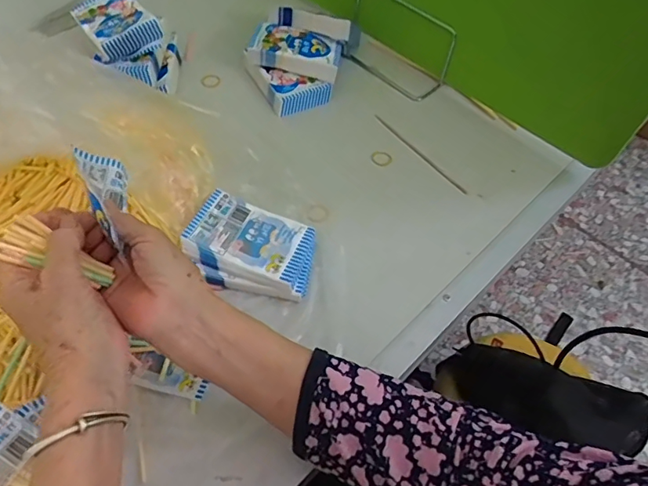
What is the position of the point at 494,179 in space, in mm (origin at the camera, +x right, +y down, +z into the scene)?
(183, -68, 546)

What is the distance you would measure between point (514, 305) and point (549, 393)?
365 mm

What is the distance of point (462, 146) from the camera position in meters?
0.566

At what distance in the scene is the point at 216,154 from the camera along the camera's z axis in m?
0.492

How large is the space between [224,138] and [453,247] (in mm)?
247

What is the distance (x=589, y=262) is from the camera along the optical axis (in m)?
1.112

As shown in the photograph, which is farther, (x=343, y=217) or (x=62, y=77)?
(x=343, y=217)

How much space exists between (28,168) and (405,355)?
0.405 metres

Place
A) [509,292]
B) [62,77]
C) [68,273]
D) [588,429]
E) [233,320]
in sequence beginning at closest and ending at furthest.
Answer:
[68,273] < [233,320] < [62,77] < [588,429] < [509,292]

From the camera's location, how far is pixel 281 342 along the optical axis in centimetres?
35.0

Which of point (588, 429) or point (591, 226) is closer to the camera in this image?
point (588, 429)

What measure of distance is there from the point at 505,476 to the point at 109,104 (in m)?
0.400

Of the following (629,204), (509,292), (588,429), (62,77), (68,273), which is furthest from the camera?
(629,204)

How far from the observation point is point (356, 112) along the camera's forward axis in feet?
1.926

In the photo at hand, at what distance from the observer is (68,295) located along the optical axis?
0.301 m

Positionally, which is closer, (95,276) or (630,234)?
(95,276)

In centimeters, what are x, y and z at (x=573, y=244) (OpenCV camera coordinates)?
(55.6, 0.4, 113.4)

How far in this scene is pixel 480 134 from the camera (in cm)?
58.1

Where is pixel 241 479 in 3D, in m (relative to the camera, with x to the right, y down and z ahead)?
(-0.061, 0.175, 0.369)

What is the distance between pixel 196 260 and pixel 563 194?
0.382m

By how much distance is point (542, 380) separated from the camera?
0.719 m

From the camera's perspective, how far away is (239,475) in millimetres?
370

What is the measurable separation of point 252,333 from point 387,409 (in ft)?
0.339
